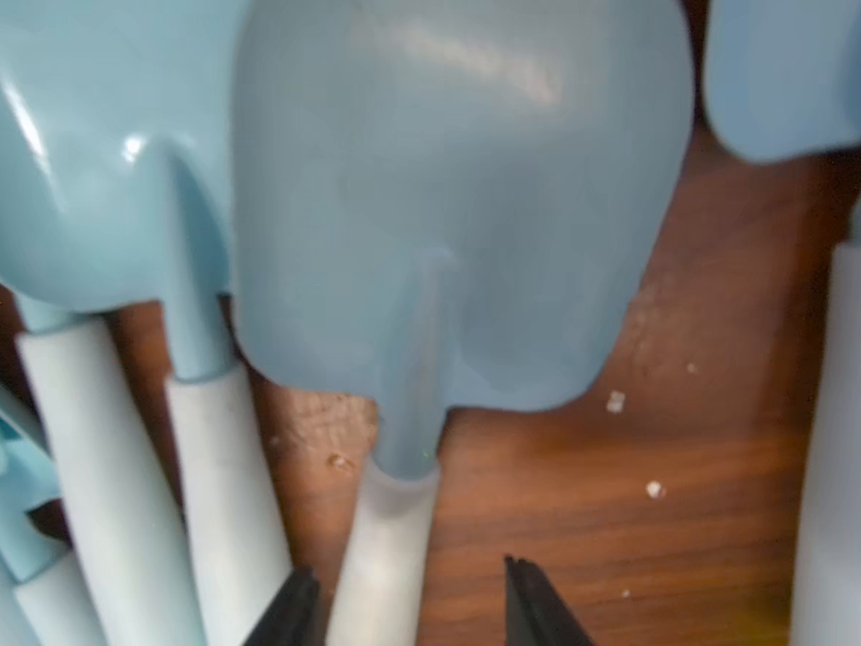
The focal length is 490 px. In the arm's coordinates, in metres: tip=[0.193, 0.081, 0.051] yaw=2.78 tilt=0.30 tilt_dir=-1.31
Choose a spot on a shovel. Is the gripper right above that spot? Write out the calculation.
Shovel: pixel (464, 91)
Spot straight below the gripper: (401, 523)
Gap right in the image ≈ 0.011 m
Gap up in the image ≈ 0.086 m
Image right, in the arm's axes = (cos(yaw), sin(yaw)) = (cos(2.78), sin(2.78)) = (-0.935, 0.354)
Image up, in the arm's axes = (-sin(yaw), cos(yaw)) = (-0.354, -0.935)
Move = gap right × image right + gap up × image up = 0.011 × (-0.935, 0.354) + 0.086 × (-0.354, -0.935) = (-0.041, -0.077) m
New position = tip + move = (0.193, 0.081) + (-0.041, -0.077) = (0.152, 0.004) m
Length of the move = √((-0.041)² + (-0.077)²) = 0.087 m
Lined up (within 0.02 m)? 0.087 ≥ 0.02, so no
